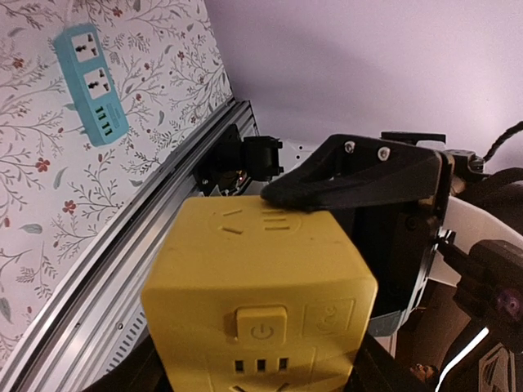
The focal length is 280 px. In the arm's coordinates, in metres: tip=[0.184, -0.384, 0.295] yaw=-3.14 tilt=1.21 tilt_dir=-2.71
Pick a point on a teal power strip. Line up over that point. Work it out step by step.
Teal power strip: at (78, 48)
Going straight down, the gripper lands at: (3, 236)
Error right in the picture ≈ 0.071 m
Error up in the picture ≈ 0.215 m
Picture right, in the arm's axes = (cos(yaw), sin(yaw)) = (cos(-3.14), sin(-3.14)) = (-1.000, -0.002)
Picture up, in the arm's axes = (-sin(yaw), cos(yaw)) = (0.002, -1.000)
Move = error right * picture right + error up * picture up = 0.071 * (-1.000, -0.002) + 0.215 * (0.002, -1.000) = (-0.071, -0.215) m
Goal = tip + move = (0.184, -0.384) + (-0.071, -0.215) = (0.113, -0.599) m
Length of the move = sqrt((-0.071)^2 + (-0.215)^2) = 0.226 m
Lined up before moving (within 0.02 m)? 0.226 >= 0.02, so no
